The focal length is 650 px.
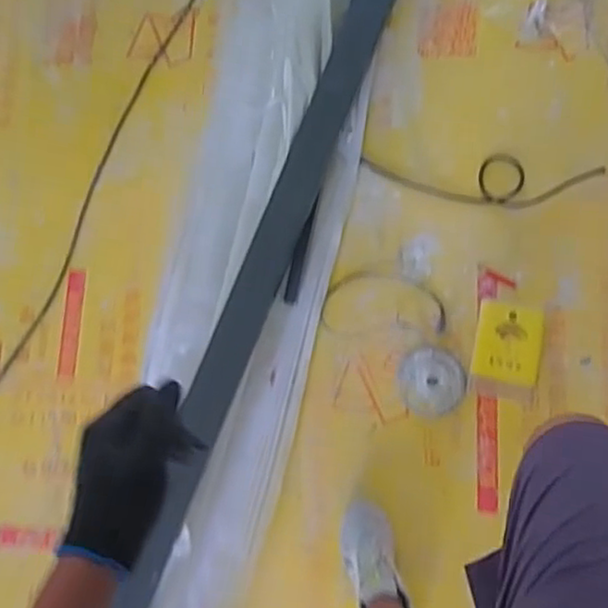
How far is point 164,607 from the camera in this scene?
1397mm

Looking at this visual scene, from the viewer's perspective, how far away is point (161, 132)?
1563 mm

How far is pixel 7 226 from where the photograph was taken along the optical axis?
1616 millimetres

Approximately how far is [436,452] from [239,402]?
44.1cm

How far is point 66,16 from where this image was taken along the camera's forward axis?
1614 mm

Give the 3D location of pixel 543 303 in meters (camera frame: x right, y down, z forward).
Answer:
(0.528, -0.005, 1.416)

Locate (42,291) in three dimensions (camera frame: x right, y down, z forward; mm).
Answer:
(-629, -37, 1603)

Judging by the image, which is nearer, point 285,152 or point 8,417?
point 285,152

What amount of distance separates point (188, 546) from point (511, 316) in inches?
32.52

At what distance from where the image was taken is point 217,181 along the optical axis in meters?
1.52

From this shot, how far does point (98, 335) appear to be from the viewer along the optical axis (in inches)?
61.38

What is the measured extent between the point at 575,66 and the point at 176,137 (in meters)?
0.95

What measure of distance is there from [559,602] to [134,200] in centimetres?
126.7

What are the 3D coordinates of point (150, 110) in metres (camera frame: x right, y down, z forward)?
(-0.378, -0.482, 1.586)

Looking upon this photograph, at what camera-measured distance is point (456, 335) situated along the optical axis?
1.45 meters

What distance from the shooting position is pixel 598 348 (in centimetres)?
139.1

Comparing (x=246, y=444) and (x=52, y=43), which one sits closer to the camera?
(x=246, y=444)

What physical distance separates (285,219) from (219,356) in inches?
13.13

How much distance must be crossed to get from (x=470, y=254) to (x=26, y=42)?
123.5 centimetres

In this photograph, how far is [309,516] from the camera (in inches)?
57.30

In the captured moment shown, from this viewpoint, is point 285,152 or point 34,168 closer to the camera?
point 285,152
